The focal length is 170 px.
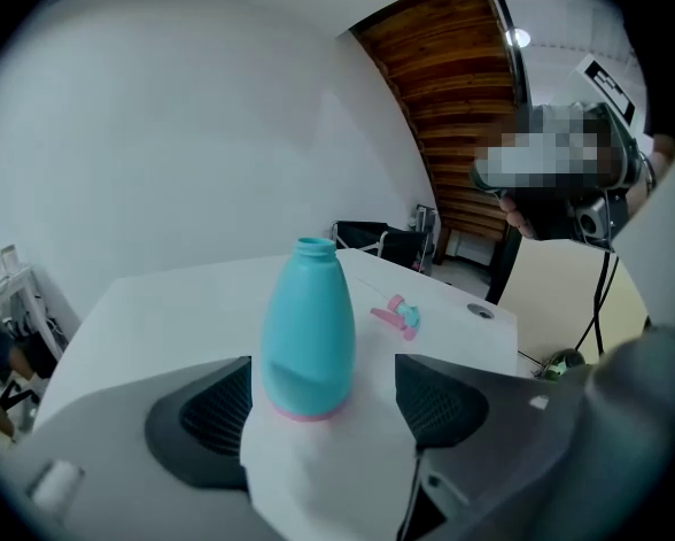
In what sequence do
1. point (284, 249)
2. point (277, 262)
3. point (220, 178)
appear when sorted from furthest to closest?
1. point (284, 249)
2. point (220, 178)
3. point (277, 262)

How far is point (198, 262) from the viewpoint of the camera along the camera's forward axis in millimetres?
876

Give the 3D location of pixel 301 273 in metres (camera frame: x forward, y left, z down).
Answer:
(0.091, 0.019, 0.002)

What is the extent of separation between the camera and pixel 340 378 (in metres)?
0.106

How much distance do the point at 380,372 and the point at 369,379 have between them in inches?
0.68

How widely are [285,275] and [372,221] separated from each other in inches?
70.18

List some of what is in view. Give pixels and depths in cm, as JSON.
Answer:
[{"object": "bottle", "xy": [308, 329], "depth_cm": 9.2}]

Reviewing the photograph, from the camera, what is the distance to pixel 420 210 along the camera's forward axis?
2.058 m

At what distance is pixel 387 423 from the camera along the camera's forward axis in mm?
119

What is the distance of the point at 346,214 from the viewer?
4.898 feet

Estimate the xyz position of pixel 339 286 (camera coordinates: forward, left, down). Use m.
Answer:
(0.099, -0.001, 0.009)

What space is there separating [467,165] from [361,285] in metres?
2.519

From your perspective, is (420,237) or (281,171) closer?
(281,171)

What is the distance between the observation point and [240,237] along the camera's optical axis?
1001 mm

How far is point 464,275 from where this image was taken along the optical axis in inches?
116.73

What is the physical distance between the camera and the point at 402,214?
208.2 centimetres

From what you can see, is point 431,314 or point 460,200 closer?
point 431,314

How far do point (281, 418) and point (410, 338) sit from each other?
18.8 cm
